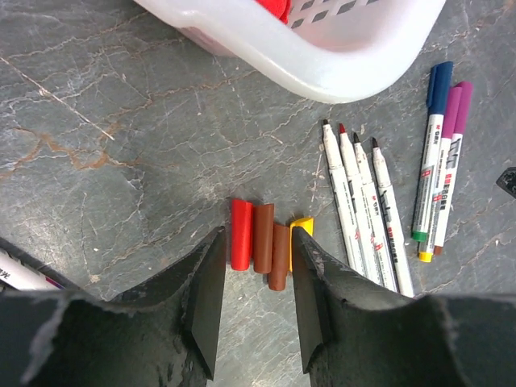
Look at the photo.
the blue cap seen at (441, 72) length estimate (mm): 39
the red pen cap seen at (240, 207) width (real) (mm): 12
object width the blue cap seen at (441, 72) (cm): 1.4
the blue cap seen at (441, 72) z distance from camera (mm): 239
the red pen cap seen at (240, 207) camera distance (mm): 181
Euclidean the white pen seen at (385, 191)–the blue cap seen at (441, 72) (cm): 10.3
